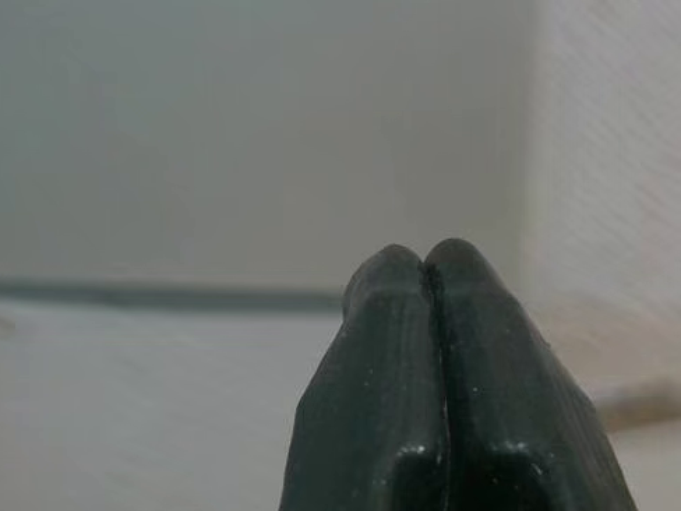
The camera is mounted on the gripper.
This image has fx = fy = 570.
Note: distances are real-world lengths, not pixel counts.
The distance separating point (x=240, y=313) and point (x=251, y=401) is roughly 1.3 inches.
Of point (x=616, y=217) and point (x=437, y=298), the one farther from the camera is point (x=616, y=217).
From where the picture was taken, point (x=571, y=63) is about 5.7 inches away.
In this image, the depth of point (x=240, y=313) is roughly 7.3 inches.
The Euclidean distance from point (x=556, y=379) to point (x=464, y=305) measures 0.6 inches.
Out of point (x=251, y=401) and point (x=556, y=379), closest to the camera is point (x=556, y=379).
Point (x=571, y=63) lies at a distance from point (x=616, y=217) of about 1.8 inches.
